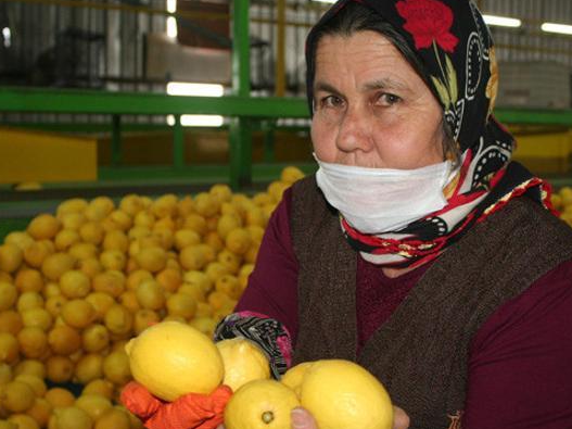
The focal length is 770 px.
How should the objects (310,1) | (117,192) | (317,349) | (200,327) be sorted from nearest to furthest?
(317,349)
(200,327)
(117,192)
(310,1)

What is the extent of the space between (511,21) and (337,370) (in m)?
12.3

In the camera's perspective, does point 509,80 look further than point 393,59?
Yes

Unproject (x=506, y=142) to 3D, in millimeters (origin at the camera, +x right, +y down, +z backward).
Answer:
(425, -138, -1478)

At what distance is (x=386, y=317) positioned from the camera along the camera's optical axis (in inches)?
58.5

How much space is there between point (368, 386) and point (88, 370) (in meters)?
1.80

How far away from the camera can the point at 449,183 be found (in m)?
1.37

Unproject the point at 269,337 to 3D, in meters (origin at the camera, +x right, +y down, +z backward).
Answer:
(-0.03, 0.24, -1.54)

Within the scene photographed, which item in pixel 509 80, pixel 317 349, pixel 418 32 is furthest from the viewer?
pixel 509 80

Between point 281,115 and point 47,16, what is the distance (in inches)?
530

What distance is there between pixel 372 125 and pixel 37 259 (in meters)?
1.91

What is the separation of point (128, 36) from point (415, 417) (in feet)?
51.5

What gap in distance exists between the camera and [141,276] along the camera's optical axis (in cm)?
287

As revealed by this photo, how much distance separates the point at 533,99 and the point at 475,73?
786 cm

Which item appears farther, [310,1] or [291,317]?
[310,1]

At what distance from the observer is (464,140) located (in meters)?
1.37

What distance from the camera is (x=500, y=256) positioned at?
1.36 meters

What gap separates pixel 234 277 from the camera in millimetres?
3035

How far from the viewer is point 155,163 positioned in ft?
30.3

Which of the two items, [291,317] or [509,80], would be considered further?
[509,80]

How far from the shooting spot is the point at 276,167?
5523 millimetres

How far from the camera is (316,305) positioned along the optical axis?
1583mm

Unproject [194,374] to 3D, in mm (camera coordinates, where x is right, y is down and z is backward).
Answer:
(-127, 223, -1088)
